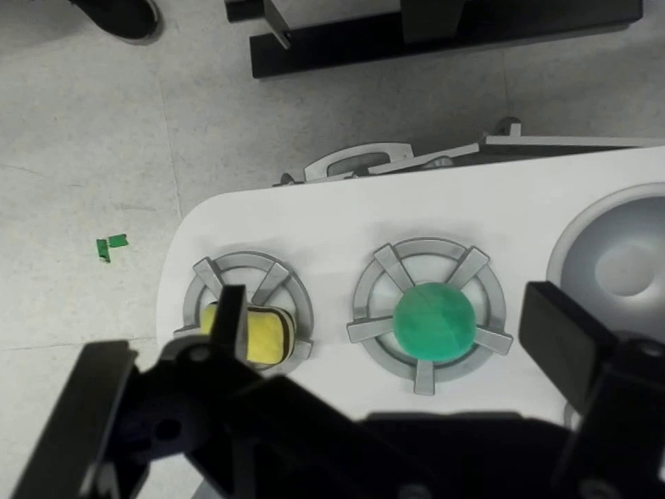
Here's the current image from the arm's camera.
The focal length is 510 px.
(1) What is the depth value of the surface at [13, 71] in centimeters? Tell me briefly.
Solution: 102.1 cm or so.
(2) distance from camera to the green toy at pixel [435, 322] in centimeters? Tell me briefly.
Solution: It's about 43.1 cm away.
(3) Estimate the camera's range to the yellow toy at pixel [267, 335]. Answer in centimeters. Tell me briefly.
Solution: Estimated at 44.5 cm.
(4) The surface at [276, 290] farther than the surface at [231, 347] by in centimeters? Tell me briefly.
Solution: Close to 37.5 cm.
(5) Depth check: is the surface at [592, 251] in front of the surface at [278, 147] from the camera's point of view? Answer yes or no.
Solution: Yes.
